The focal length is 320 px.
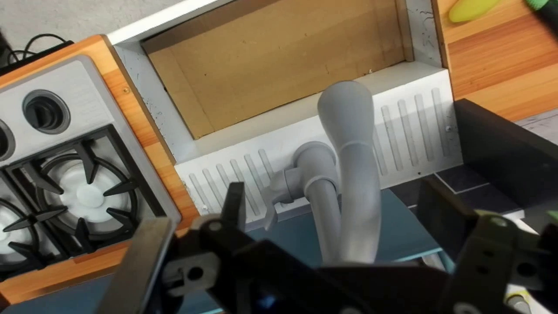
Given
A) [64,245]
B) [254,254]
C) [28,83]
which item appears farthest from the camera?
[64,245]

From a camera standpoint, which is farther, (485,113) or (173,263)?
(485,113)

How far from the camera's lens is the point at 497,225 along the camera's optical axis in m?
0.113

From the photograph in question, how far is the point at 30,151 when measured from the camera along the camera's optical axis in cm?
34.9

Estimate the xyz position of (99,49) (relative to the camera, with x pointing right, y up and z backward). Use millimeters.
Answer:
(-182, 110, -326)

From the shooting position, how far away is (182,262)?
0.110 meters

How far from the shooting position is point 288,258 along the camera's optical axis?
0.294 feet

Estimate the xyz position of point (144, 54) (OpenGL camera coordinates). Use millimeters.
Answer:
(-168, 128, -400)

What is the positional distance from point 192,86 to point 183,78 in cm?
1.5

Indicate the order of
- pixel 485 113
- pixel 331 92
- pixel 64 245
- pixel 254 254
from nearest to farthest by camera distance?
pixel 254 254, pixel 331 92, pixel 485 113, pixel 64 245

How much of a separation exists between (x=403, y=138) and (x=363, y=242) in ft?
0.722

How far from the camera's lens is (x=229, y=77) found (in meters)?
0.423

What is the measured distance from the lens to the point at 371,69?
16.96 inches

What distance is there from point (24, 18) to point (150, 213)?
31.35 inches

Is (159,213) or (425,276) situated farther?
(159,213)

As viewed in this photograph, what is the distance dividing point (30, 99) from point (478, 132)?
1.482 feet

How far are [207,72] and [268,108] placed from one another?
0.094 metres

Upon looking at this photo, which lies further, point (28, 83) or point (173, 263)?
point (28, 83)

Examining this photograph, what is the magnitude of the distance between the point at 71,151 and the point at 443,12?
0.410 m

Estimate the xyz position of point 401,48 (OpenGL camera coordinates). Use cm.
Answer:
(16.1, 14.2, -41.8)

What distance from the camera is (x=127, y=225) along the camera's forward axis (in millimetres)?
376

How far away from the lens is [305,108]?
39.5 centimetres

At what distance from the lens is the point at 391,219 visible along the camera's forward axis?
0.273 m
